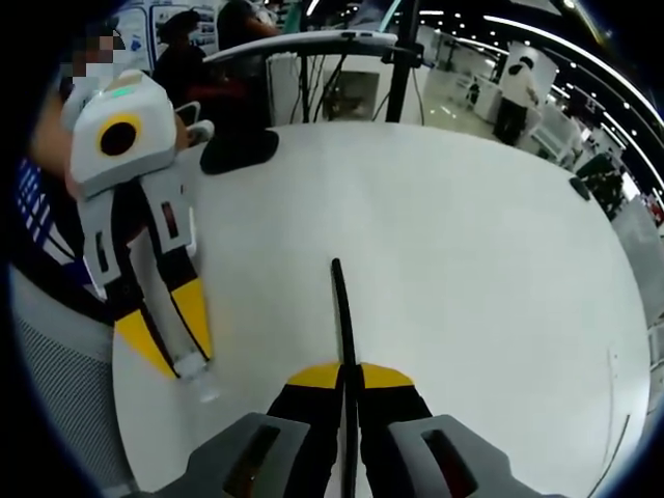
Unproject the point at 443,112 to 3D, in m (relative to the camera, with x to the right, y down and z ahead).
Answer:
(1.457, -2.067, 2.384)

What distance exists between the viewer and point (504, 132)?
2.061m

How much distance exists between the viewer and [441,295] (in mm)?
142

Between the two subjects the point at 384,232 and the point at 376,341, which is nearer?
the point at 376,341

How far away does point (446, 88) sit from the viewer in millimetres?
3103

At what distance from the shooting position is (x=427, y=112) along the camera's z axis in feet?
7.494

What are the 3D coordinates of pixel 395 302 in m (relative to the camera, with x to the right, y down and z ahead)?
(0.036, 0.029, 0.139)

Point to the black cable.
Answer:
(341, 305)

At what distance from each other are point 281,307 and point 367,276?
0.060 meters

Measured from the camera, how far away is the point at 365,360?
118 millimetres

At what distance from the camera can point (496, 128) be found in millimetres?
2142

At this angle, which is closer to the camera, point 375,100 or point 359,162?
point 359,162

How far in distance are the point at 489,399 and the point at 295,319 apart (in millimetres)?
145

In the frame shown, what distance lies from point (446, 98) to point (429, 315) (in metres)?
4.512

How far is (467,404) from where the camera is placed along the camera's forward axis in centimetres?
10.1

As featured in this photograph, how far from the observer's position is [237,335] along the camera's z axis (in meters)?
0.120

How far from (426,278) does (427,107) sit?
3.330 meters

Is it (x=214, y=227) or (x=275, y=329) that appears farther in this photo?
(x=214, y=227)
